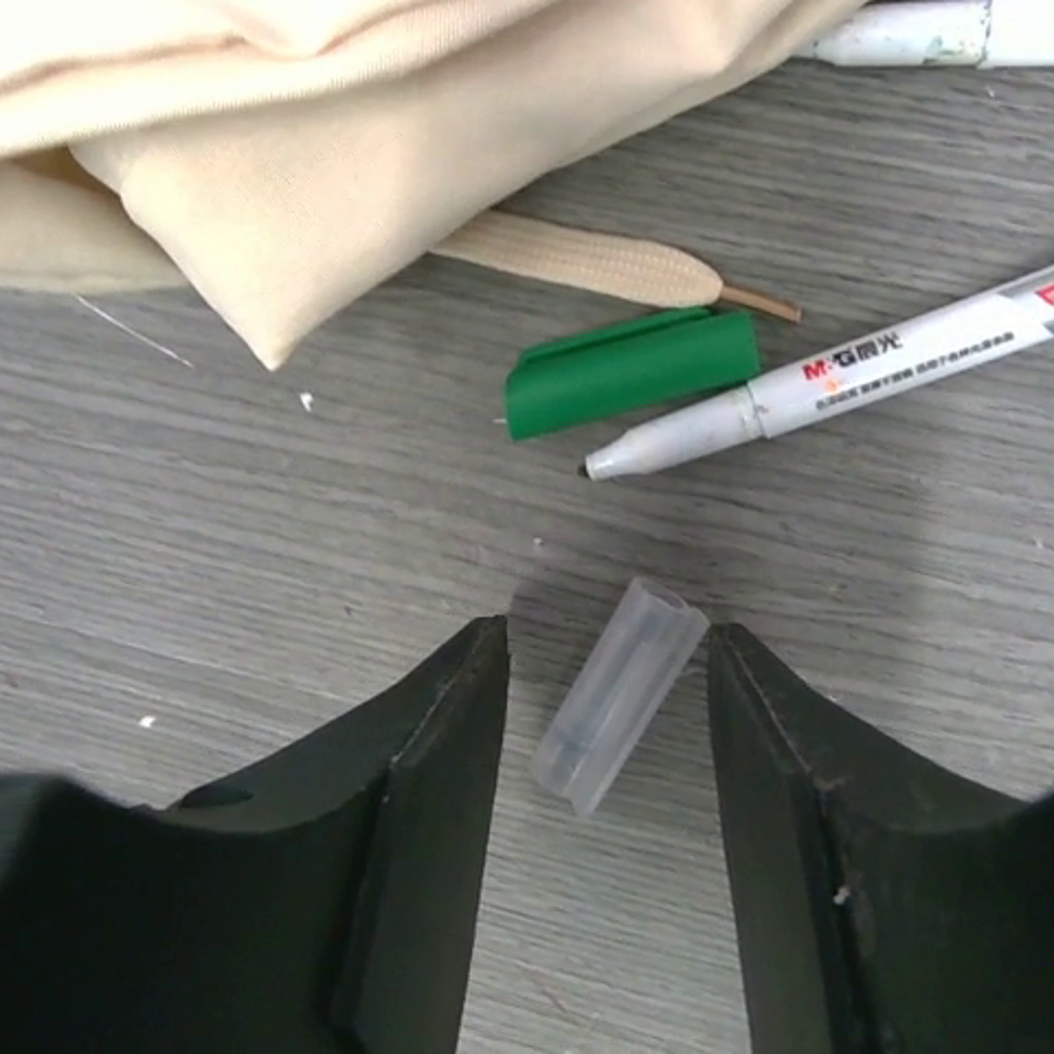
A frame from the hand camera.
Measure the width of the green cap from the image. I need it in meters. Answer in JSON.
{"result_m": 0.014}
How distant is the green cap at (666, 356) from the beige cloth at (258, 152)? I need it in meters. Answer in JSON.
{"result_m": 0.064}
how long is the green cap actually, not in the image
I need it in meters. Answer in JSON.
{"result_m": 0.041}
